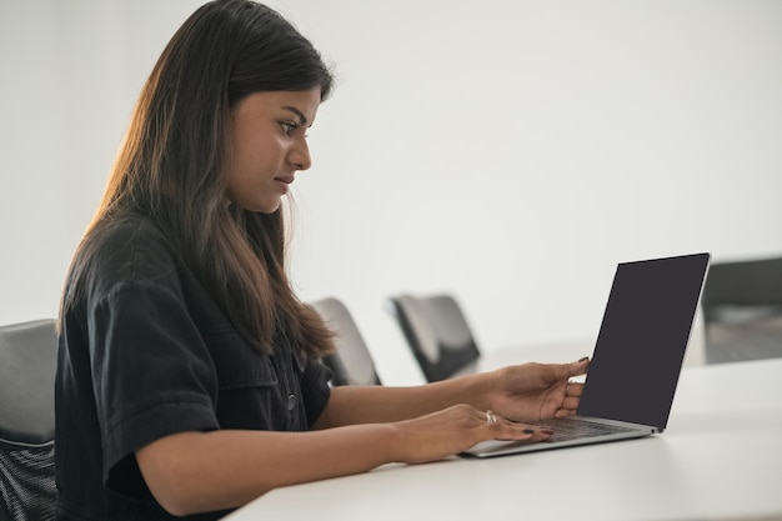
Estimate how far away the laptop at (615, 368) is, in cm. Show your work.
Edges: (462, 455), (708, 254)
True size ~ 40.8 cm
Size in pixels = sqrt((708 - 462)**2 + (455 - 254)**2) = 318 px
Focal length ~ 1020 px
Depth = focal length * true size / size in pixels = 1020 * 40.8 / 318 = 130.9 cm
